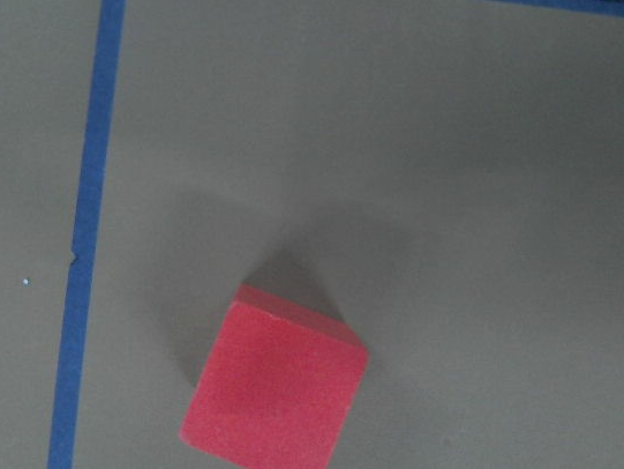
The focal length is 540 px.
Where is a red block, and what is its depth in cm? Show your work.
Position in the image: (285, 366)
Endpoints: (208, 361), (345, 415)
Size in pixels = sqrt((345 - 208)**2 + (415 - 361)**2) = 147 px
Real size ~ 5.0 cm
Distance = focal length * real size / size in pixels = 540 * 5.0 / 147 = 18.4 cm
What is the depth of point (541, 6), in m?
0.235
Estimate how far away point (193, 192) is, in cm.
22.7
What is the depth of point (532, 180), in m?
0.232
